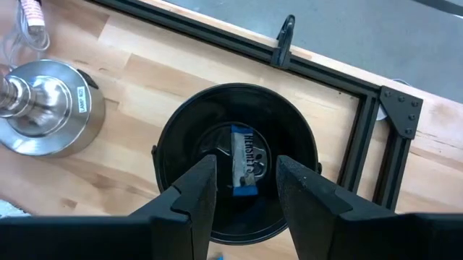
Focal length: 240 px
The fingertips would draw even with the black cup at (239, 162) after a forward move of 174 millimeters.
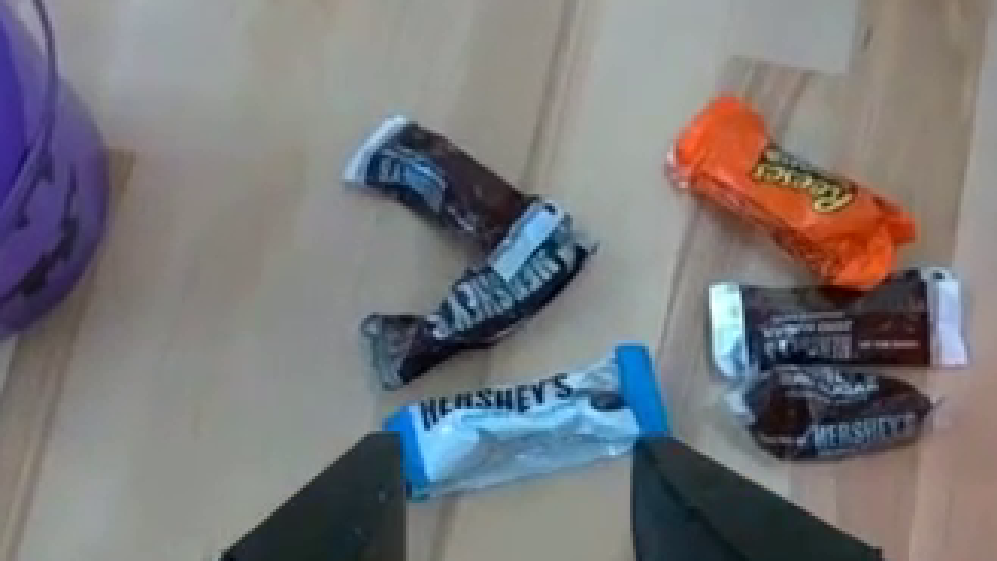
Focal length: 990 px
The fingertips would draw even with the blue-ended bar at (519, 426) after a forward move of 173 millimeters.
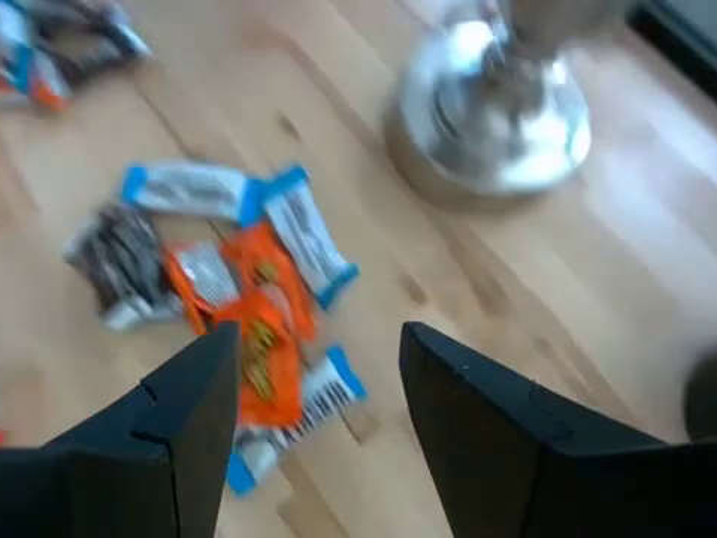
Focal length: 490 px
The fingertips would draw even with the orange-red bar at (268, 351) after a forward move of 138 millimeters.
